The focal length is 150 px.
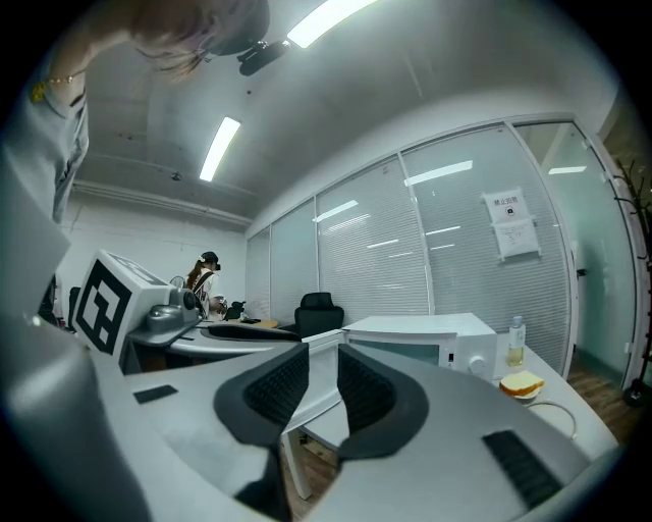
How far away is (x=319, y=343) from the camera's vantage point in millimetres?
400

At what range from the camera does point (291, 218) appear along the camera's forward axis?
208.2 cm

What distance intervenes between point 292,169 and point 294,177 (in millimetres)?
213

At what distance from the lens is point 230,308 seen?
2.542 m

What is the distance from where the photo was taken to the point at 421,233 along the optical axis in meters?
1.019

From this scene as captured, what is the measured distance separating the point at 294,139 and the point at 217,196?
1929 mm

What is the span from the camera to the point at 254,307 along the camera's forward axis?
2.620 m

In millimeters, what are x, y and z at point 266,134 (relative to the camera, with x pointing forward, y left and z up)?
(1870, 938, 2058)

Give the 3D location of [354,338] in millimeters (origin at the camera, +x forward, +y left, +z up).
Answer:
(461, -87, -232)

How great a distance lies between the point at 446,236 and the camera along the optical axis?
35.53 inches

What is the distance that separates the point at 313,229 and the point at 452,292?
1.481 meters

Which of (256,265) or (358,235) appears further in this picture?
(256,265)

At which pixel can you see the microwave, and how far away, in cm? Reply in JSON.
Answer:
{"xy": [428, 343], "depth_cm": 32.6}

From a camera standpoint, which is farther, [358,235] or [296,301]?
[296,301]

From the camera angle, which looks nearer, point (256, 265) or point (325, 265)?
point (325, 265)

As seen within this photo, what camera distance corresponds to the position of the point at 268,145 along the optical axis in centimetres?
206.0

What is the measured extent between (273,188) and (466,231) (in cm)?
285.6

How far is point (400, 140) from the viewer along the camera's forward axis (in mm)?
1139
